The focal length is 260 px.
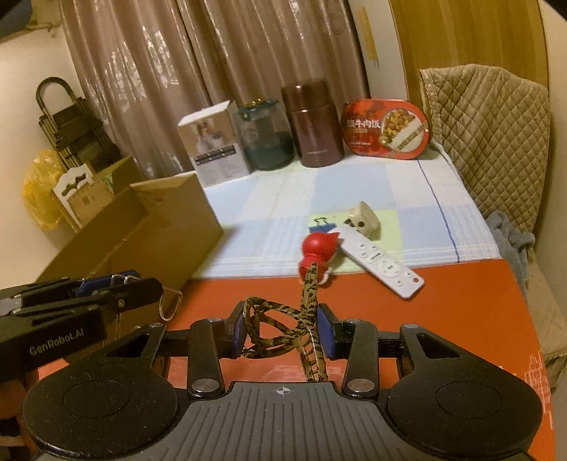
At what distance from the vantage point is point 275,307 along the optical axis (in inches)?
5.52

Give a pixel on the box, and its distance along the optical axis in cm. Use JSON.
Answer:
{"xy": [141, 230], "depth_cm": 31.8}

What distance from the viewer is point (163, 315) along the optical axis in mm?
355

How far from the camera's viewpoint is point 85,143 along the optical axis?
4.711ft

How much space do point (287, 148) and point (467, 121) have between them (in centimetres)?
46.0

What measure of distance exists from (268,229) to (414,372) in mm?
404

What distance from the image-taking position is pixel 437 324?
0.789 ft

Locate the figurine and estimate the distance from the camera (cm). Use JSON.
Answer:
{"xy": [317, 253], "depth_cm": 33.0}

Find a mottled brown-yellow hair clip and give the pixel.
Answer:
(284,324)

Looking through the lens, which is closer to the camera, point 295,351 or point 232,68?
point 295,351

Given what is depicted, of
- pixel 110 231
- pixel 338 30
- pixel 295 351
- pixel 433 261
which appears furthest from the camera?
pixel 338 30

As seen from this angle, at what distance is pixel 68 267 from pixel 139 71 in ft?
5.03

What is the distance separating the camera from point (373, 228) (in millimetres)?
350

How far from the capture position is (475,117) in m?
0.46

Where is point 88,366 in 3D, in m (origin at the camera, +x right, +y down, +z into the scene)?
(-0.055, 0.034, 0.053)

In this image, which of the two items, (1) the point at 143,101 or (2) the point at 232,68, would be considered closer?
(2) the point at 232,68

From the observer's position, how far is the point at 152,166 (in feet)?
5.72

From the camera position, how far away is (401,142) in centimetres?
49.0

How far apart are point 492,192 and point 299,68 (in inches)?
44.33

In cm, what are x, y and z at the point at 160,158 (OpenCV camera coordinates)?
(-89.6, -62.6, 169.5)
